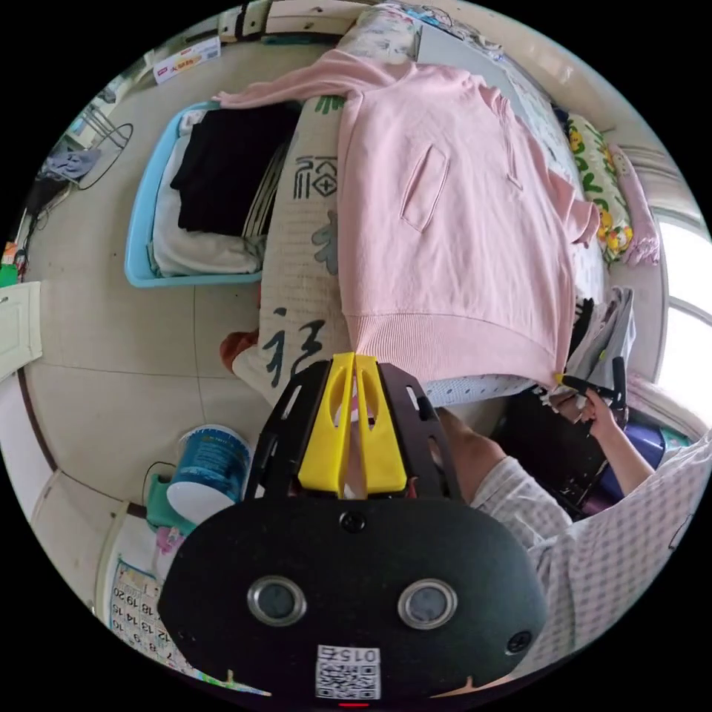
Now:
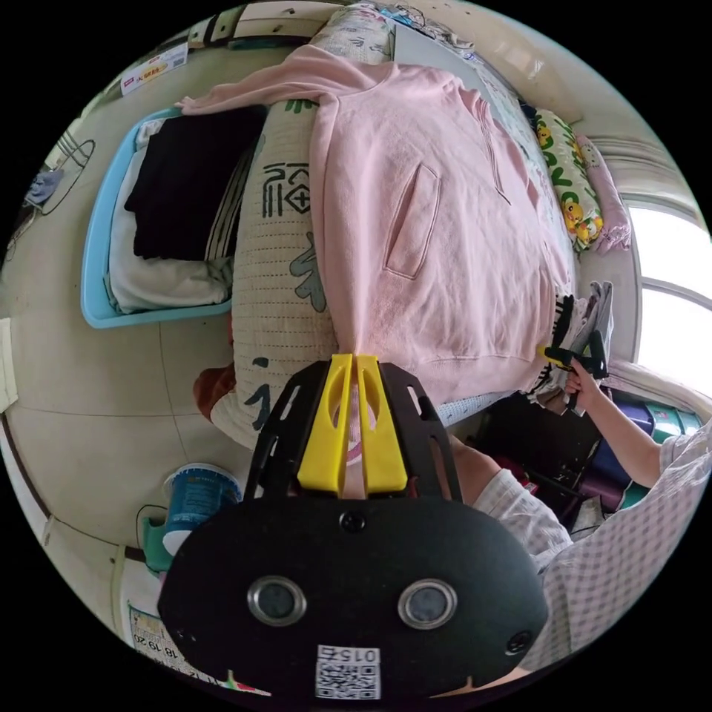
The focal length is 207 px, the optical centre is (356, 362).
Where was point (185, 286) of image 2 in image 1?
[222, 257]
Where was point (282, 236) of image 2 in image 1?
[307, 213]
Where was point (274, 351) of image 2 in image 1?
[293, 303]
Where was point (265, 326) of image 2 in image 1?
[287, 283]
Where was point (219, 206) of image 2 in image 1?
[257, 190]
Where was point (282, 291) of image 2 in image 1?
[303, 256]
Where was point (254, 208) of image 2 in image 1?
[286, 191]
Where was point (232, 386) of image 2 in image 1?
[255, 340]
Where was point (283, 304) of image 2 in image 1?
[304, 266]
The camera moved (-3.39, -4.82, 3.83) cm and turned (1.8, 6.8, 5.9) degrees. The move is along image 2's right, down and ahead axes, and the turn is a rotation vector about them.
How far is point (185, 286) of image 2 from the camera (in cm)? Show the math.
Match in image 1: (222, 257)
Lens distortion: too large to triangulate
Estimated depth ≈ 33.6 cm
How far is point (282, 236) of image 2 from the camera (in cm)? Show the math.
Match in image 1: (307, 213)
Lens distortion: too large to triangulate
Estimated depth ≈ 19.0 cm
